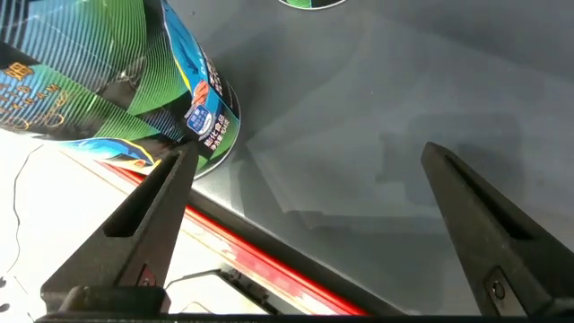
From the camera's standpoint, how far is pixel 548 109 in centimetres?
14.3

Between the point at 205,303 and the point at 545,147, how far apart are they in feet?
2.989

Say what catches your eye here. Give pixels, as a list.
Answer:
- can [107, 81]

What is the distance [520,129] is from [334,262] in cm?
11.1

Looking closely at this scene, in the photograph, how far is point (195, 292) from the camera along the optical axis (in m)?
0.876

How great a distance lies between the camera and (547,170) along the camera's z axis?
0.137 meters

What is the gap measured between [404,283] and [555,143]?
9.8cm

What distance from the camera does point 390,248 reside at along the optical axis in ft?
0.453

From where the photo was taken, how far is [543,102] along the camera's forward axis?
145 mm

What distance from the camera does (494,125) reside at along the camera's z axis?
14.5 cm

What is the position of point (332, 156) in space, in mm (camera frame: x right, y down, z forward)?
(24, -2, 152)

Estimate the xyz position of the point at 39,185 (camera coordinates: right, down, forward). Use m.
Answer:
(-1.047, 0.102, 1.250)

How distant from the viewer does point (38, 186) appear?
125.0 cm

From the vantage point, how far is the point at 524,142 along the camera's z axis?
0.141 m
